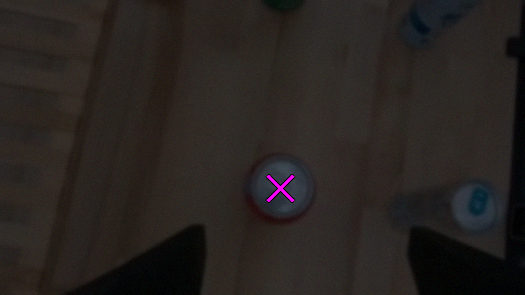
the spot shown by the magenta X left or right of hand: left
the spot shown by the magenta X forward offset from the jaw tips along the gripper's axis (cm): 19.3
